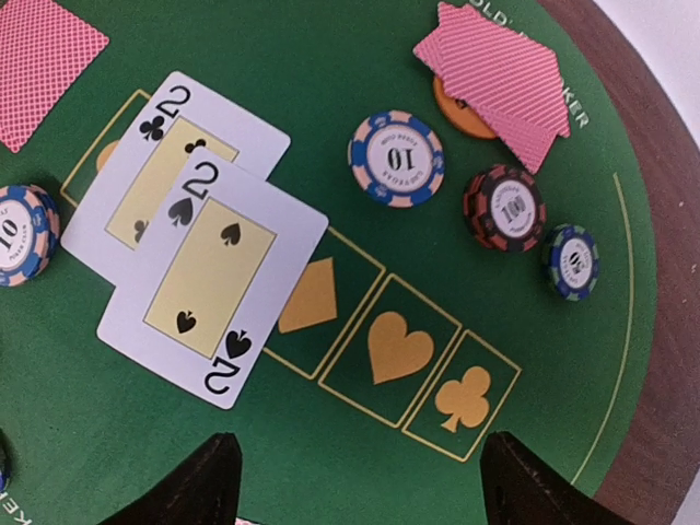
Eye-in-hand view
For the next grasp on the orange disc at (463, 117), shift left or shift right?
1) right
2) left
1
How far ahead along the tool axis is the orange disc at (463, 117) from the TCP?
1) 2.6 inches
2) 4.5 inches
2
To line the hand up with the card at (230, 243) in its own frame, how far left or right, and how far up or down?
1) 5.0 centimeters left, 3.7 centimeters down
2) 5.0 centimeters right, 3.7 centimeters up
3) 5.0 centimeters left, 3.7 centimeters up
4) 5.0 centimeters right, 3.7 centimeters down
3
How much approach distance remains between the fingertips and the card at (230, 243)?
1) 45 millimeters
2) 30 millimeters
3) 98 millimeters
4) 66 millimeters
4
